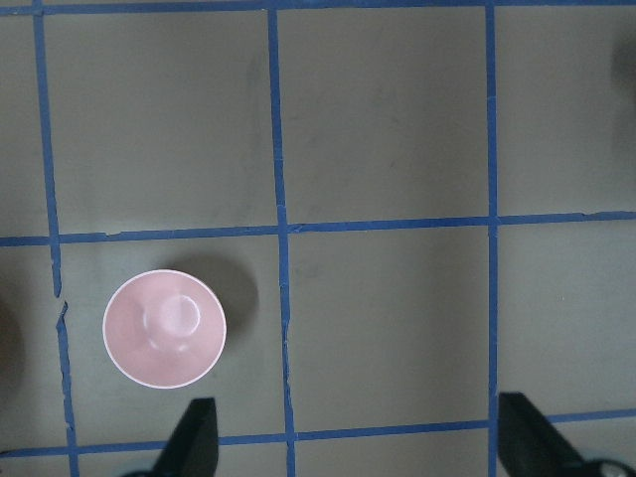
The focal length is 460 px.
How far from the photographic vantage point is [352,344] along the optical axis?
0.519m

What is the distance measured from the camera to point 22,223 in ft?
1.604

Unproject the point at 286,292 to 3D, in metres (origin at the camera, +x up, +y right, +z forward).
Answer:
(-0.058, -0.036, 0.511)

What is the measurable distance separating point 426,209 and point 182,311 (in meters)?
0.290

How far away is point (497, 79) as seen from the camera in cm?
50.2

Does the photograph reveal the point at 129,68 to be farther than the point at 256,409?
No

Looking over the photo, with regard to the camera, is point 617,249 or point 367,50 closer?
point 367,50

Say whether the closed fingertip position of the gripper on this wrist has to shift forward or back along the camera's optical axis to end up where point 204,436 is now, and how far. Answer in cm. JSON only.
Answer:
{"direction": "back", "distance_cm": 3.0}

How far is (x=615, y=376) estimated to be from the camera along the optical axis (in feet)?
1.771

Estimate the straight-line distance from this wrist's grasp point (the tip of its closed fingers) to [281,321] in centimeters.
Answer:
35.9

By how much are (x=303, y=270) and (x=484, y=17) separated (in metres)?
0.336

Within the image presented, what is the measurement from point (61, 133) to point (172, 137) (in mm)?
115

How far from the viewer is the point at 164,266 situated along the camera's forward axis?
1.650 feet

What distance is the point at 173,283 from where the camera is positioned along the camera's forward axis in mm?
486

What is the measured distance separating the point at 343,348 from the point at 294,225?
0.149 metres

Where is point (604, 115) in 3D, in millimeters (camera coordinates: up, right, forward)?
(139, 318, 512)

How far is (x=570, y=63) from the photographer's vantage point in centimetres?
50.5

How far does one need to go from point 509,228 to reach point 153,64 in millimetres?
424

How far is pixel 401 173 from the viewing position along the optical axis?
50.6 cm

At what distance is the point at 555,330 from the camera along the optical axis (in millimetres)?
531

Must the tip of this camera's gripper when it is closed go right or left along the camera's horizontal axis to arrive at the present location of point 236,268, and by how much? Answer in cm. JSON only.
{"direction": "left", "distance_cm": 10.4}

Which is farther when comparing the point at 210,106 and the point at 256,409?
the point at 256,409

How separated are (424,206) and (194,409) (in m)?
0.414

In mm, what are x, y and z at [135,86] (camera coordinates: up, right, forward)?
(160, -192, 483)

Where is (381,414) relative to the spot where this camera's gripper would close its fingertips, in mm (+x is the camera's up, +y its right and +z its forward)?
(-142, 58, 368)
